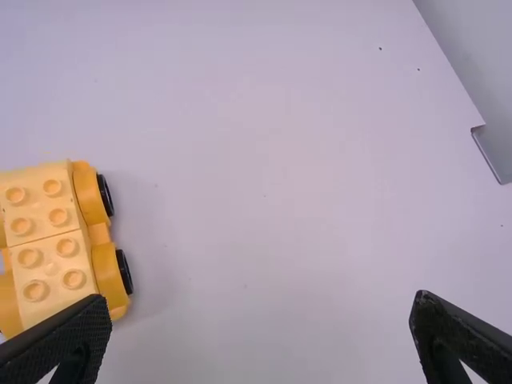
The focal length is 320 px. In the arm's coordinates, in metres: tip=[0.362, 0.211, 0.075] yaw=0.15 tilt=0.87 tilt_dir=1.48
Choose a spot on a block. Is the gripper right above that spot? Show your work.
Block: pixel (52, 267)
Spot straight below the gripper: (209, 317)
Error right in the image ≈ -0.082 m
Error up in the image ≈ 0.021 m
Image right, in the arm's axes = (cos(yaw), sin(yaw)) = (cos(0.15), sin(0.15)) = (0.989, 0.149)
Image up, in the arm's axes = (-sin(yaw), cos(yaw)) = (-0.149, 0.989)
Move = error right · image right + error up · image up = -0.082 · (0.989, 0.149) + 0.021 · (-0.149, 0.989) = (-0.084, 0.009) m
Target = tip + move = (0.362, 0.211) + (-0.084, 0.009) = (0.278, 0.220) m
Length of the move = √((-0.084)² + 0.009²) = 0.084 m
Lined up (within 0.02 m)? 0.084 ≥ 0.02, so no
